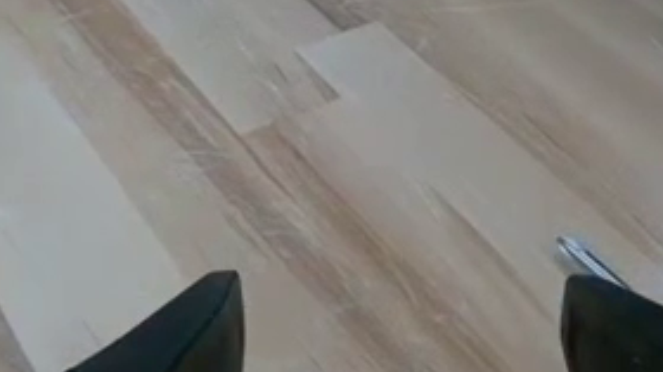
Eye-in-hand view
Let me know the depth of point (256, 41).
Around 29.6cm.
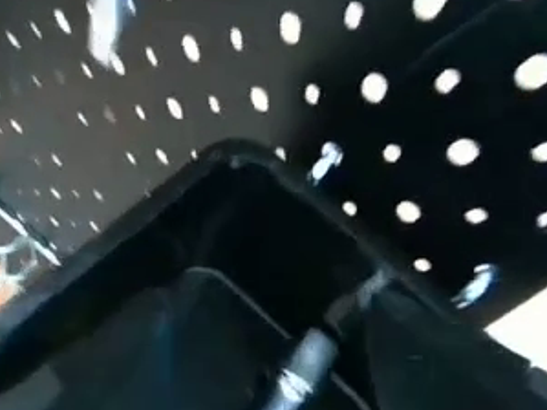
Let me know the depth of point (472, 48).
Around 12.4cm.
